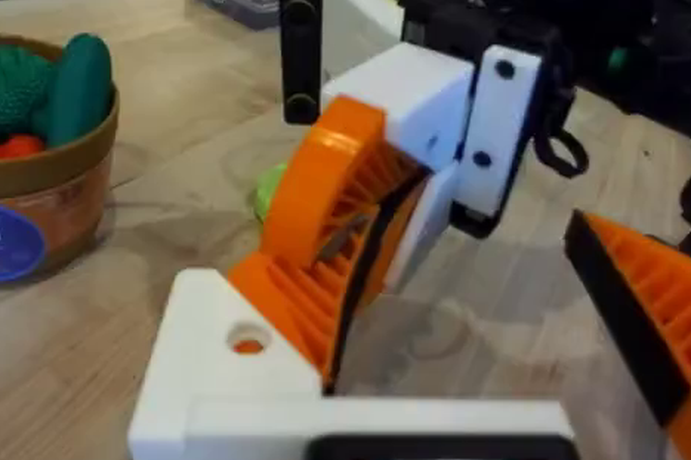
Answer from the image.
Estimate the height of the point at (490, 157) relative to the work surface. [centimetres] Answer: 18.0
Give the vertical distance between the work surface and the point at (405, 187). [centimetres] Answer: 16.8
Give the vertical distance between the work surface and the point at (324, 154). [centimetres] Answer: 19.3
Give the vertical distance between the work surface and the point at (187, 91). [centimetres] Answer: 0.0
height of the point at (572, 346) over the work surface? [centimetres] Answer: 0.0
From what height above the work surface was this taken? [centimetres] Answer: 27.3
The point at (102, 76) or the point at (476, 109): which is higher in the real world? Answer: point at (476, 109)
